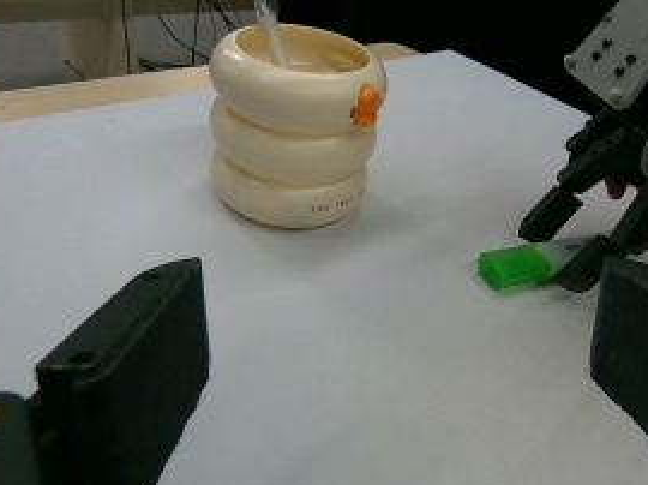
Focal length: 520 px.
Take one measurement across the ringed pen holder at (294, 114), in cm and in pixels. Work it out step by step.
True size ≈ 13.0 cm
Edges: (297, 25), (297, 226)
Size in pixels = 226 - 25 = 201 px
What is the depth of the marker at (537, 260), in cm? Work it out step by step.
True size ≈ 2.4 cm
Edges: (535, 245), (541, 283)
Size in pixels = √((541 - 535)² + (283 - 245)²) = 38 px
Depth = focal length × true size / size in pixels = 520 × 2.4 / 38 = 32.8 cm
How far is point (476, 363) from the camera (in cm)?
26.7
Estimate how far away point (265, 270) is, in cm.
29.5
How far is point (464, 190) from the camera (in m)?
0.403
